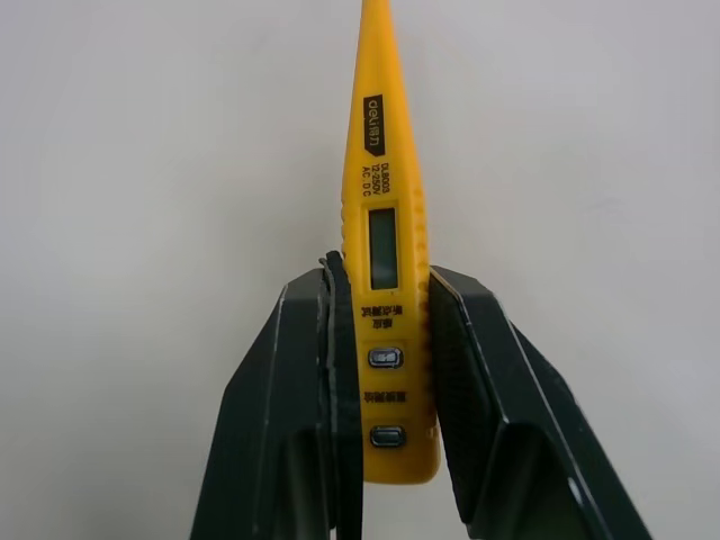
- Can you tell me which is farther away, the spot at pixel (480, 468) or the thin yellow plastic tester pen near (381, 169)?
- the thin yellow plastic tester pen near (381, 169)
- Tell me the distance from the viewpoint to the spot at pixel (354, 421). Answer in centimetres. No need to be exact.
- 6cm
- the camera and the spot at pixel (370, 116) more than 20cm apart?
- no
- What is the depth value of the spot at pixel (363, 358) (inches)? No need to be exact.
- 3in
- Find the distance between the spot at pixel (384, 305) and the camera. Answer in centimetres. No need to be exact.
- 9cm
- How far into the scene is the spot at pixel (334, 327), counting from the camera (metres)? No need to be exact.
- 0.07m
